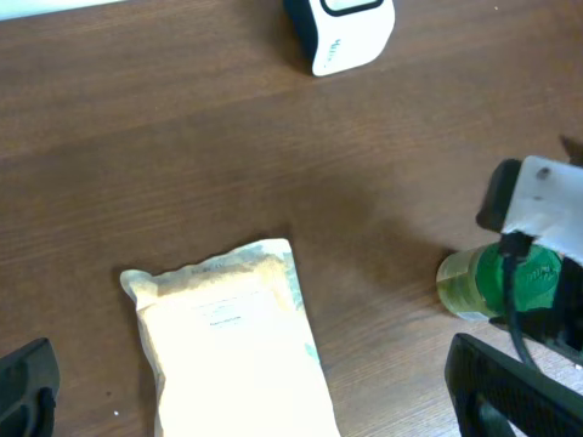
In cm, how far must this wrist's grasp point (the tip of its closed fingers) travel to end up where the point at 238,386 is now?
24.5

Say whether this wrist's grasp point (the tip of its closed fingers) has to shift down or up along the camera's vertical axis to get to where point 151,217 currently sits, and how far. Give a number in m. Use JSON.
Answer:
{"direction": "up", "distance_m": 0.035}

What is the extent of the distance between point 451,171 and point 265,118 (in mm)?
209

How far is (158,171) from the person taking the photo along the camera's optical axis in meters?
0.36

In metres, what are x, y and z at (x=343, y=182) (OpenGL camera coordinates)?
(0.051, 0.036, -0.408)

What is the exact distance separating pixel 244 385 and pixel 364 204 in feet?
0.68

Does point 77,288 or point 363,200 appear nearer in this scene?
point 77,288

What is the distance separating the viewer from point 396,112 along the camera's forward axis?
0.45 metres

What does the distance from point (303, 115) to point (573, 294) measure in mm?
277

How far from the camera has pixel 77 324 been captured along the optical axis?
0.31 meters

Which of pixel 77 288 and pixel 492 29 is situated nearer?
pixel 77 288

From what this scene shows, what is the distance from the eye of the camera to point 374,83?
45.2cm

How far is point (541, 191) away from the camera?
0.23 metres

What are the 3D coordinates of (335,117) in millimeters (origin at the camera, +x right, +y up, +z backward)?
(46, 108, -427)

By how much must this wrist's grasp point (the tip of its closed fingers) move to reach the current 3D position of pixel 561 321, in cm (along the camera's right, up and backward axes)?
(16.8, -2.7, -15.1)

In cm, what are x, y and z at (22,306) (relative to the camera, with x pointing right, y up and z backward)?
(-22.3, -7.3, -30.6)

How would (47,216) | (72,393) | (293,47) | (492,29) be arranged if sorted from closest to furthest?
(72,393)
(47,216)
(293,47)
(492,29)

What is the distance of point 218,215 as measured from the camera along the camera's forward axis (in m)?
0.37

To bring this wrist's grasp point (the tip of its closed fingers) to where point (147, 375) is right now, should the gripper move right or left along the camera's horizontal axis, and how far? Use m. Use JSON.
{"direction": "left", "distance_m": 0.109}

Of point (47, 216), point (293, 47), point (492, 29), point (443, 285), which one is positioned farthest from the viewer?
point (492, 29)

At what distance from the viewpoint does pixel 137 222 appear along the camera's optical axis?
347mm

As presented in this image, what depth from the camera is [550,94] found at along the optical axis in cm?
51.0

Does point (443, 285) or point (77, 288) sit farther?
point (443, 285)

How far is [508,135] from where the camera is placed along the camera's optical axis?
477mm

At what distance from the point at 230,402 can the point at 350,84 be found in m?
0.34

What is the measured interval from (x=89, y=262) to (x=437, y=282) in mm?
326

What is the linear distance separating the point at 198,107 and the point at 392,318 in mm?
281
